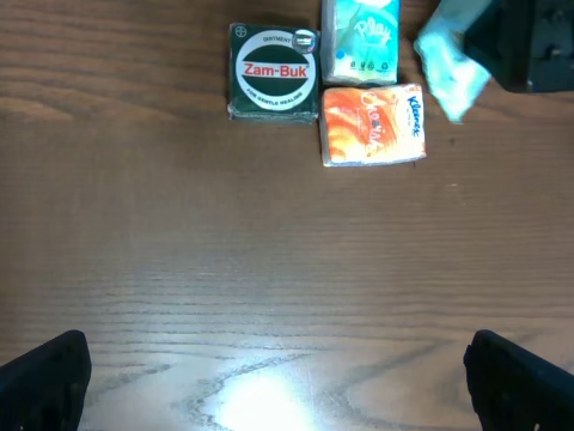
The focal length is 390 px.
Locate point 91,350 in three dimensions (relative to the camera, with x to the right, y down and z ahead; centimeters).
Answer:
(-14.3, 9.9, 27.8)

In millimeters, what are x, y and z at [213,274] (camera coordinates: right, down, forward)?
(-55, 44, 290)

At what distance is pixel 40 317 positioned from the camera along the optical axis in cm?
27.2

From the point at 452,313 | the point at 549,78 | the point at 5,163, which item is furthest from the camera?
the point at 452,313

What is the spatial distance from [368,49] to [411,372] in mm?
251

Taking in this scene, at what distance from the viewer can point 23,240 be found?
0.269 m

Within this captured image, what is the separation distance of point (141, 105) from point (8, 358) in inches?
8.07

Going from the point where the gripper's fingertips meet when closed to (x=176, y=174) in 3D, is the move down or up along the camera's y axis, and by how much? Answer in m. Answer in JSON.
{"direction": "up", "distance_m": 0.064}

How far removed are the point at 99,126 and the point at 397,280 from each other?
0.836 ft

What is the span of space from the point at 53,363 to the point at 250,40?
0.794ft

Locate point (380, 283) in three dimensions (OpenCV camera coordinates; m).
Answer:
(0.074, 0.054, 0.311)

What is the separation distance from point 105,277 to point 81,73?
14.7 cm

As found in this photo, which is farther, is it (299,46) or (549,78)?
(299,46)

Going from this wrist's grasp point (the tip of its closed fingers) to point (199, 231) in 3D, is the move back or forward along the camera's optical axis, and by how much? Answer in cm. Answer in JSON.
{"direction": "forward", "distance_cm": 19.3}

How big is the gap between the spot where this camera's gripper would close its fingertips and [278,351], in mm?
217

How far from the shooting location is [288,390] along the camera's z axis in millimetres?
302

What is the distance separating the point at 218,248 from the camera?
29.1 cm

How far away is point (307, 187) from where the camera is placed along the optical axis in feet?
0.984

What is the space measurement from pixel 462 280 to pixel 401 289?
5.3cm

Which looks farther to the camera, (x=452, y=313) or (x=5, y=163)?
(x=452, y=313)

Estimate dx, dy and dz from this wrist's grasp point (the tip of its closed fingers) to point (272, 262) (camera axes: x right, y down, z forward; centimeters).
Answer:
(-0.8, 0.2, 20.2)

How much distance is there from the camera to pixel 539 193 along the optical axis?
33.1cm

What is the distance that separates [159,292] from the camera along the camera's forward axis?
28.5 cm

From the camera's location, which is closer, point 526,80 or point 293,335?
point 526,80

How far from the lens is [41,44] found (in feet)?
0.878

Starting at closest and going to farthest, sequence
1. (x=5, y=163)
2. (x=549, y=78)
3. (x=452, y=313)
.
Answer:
(x=549, y=78) < (x=5, y=163) < (x=452, y=313)

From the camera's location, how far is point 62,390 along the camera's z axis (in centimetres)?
8.4
